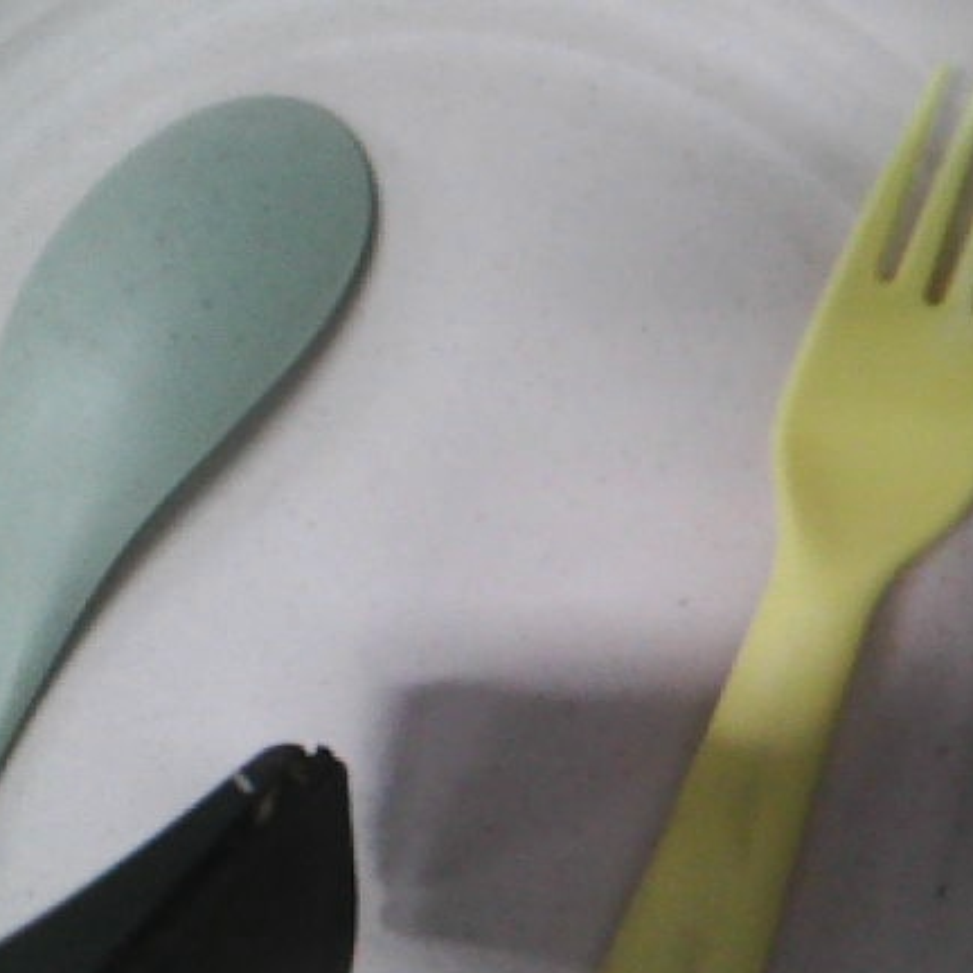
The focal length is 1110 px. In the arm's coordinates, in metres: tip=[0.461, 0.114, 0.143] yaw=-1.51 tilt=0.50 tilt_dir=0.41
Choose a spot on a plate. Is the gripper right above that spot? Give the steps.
Plate: at (471, 573)
Where the gripper would land: (697, 804)
Offset right in the picture ≈ -0.027 m
Offset up in the picture ≈ 0.027 m
Picture right, in the arm's axes = (cos(yaw), sin(yaw)) = (cos(-1.51), sin(-1.51)) = (0.061, -0.998)
Picture up, in the arm's axes = (-sin(yaw), cos(yaw)) = (0.998, 0.061)
Move = offset right × picture right + offset up × picture up = -0.027 × (0.061, -0.998) + 0.027 × (0.998, 0.061) = (0.025, 0.029) m
Target = tip + move = (0.461, 0.114) + (0.025, 0.029) = (0.486, 0.143) m
Length of the move = √(0.025² + 0.029²) = 0.038 m
Lined up (within 0.02 m)? 0.038 ≥ 0.02, so no
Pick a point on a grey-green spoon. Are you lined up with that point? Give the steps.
Grey-green spoon: at (197, 271)
Where the gripper would land: (697, 804)
Offset right in the picture ≈ -0.055 m
Offset up in the picture ≈ 0.062 m
Picture right, in the arm's axes = (cos(yaw), sin(yaw)) = (cos(-1.51), sin(-1.51)) = (0.061, -0.998)
Picture up, in the arm's axes = (-sin(yaw), cos(yaw)) = (0.998, 0.061)
Move = offset right × picture right + offset up × picture up = -0.055 × (0.061, -0.998) + 0.062 × (0.998, 0.061) = (0.059, 0.059) m
Target = tip + move = (0.461, 0.114) + (0.059, 0.059) = (0.520, 0.173) m
Length of the move = √(0.059² + 0.059²) = 0.083 m
Lined up (within 0.02 m)? 0.083 ≥ 0.02, so no
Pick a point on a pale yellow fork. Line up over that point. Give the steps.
Pale yellow fork: at (897, 406)
Where the gripper would land: (697, 804)
Offset right in the picture ≈ 0.025 m
Offset up in the picture ≈ 0.045 m
Picture right, in the arm's axes = (cos(yaw), sin(yaw)) = (cos(-1.51), sin(-1.51)) = (0.061, -0.998)
Picture up, in the arm's axes = (-sin(yaw), cos(yaw)) = (0.998, 0.061)
Move = offset right × picture right + offset up × picture up = 0.025 × (0.061, -0.998) + 0.045 × (0.998, 0.061) = (0.046, -0.022) m
Target = tip + move = (0.461, 0.114) + (0.046, -0.022) = (0.507, 0.092) m
Length of the move = √(0.046² + (-0.022)²) = 0.051 m
Lined up before the move (within 0.02 m)? 0.051 ≥ 0.02, so no
